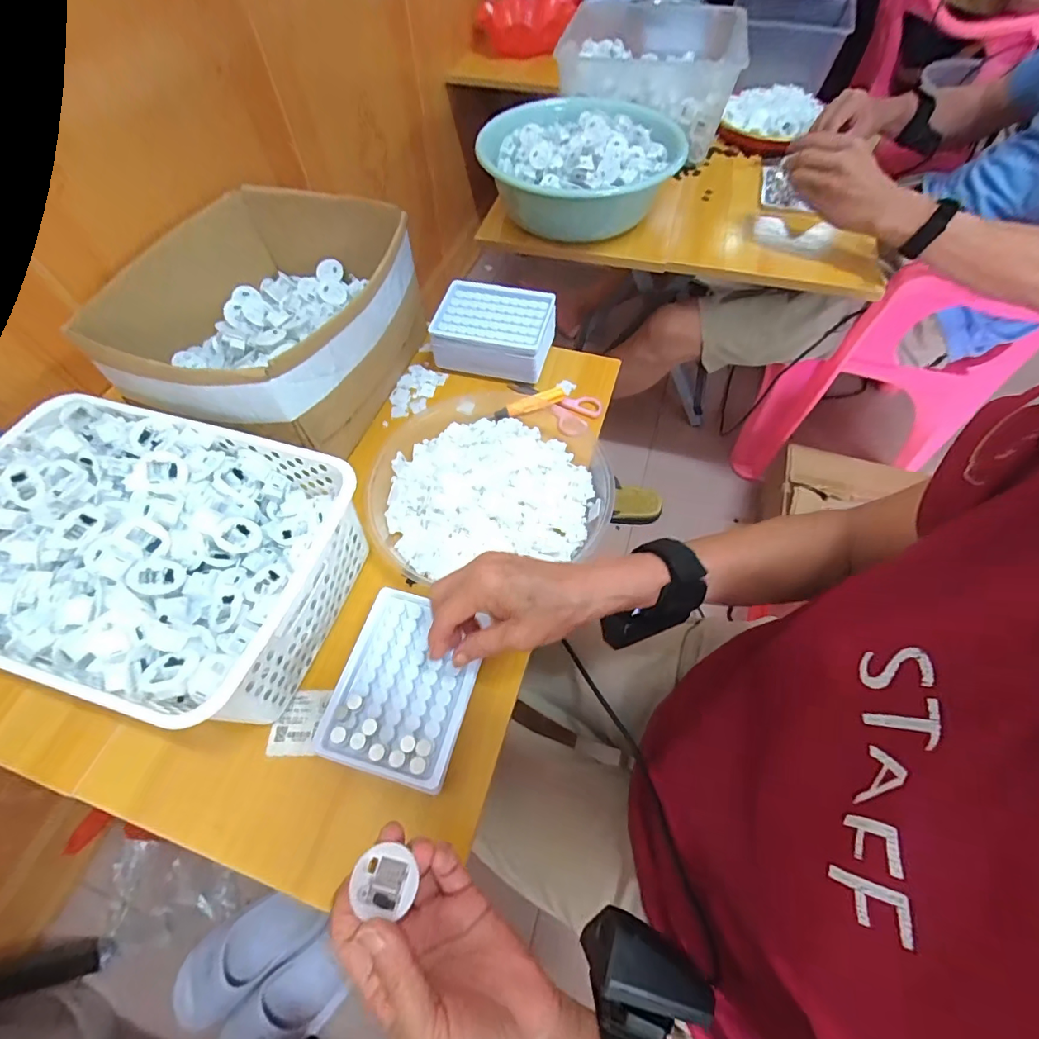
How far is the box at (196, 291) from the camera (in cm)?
52.1
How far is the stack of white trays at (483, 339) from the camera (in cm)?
58.9
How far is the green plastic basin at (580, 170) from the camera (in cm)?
73.3
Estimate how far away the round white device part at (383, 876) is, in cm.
24.5
